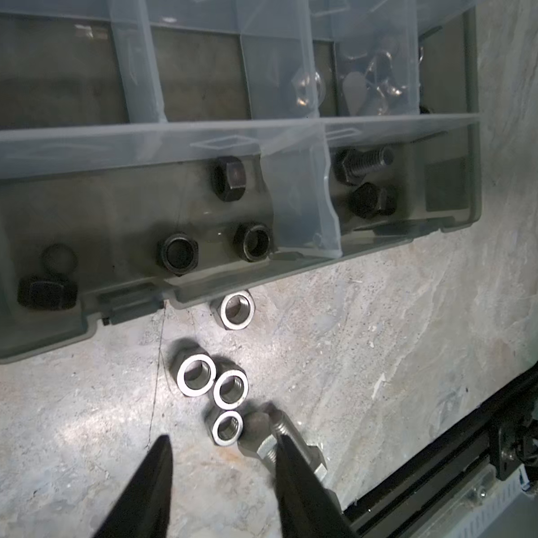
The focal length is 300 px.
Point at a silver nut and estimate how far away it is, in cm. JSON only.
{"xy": [192, 368], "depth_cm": 18.1}
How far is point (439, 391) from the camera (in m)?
0.29
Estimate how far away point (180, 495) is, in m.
0.19
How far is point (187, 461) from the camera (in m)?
0.19
